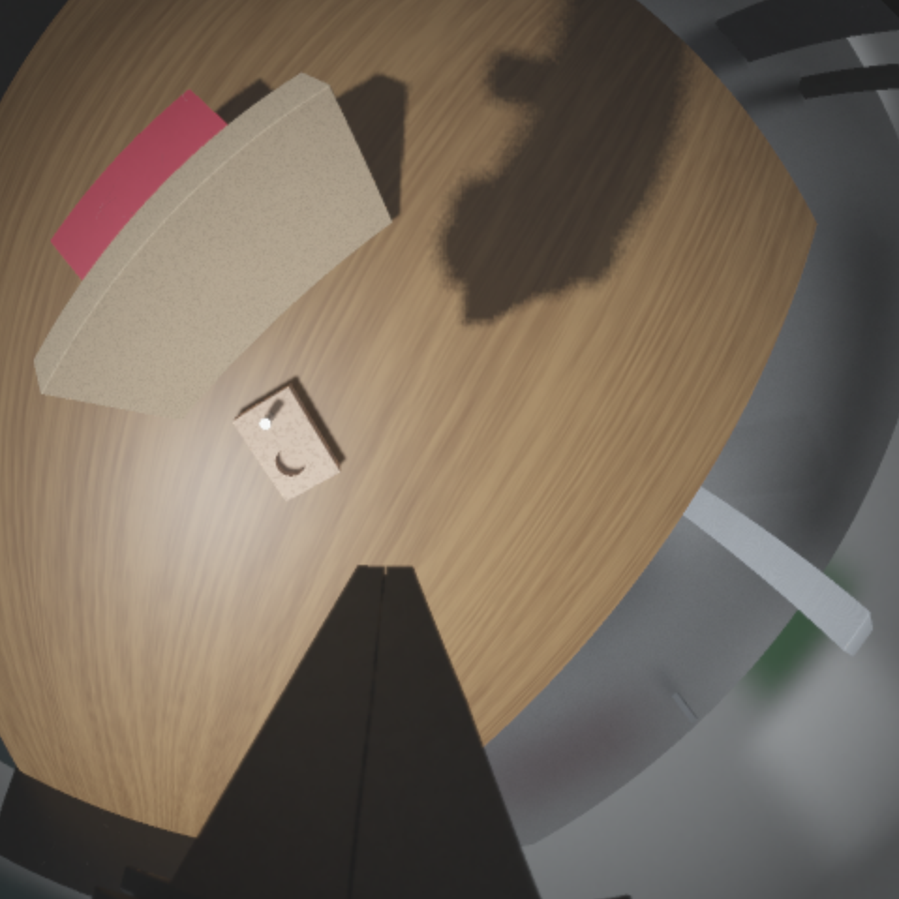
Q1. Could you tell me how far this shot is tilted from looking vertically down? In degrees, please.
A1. 25°

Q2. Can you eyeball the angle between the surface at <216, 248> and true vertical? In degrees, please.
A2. 33°

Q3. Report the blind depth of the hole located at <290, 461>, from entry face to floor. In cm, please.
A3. 0.6 centimeters

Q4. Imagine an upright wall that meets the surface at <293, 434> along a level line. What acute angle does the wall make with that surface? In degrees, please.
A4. 90°

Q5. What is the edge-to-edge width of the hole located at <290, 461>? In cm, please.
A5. 1.9 centimeters

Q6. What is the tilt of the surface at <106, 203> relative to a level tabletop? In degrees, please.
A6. 0°

